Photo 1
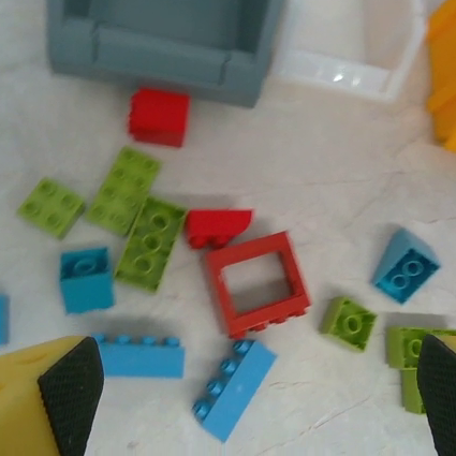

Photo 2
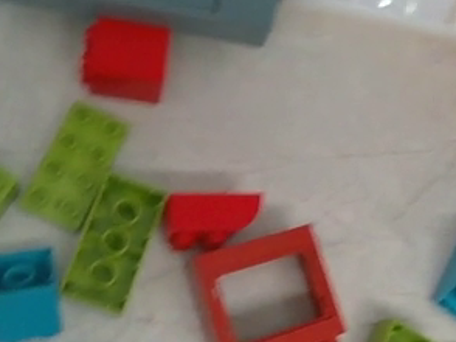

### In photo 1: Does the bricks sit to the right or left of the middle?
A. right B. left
B

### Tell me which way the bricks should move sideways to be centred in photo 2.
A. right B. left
A

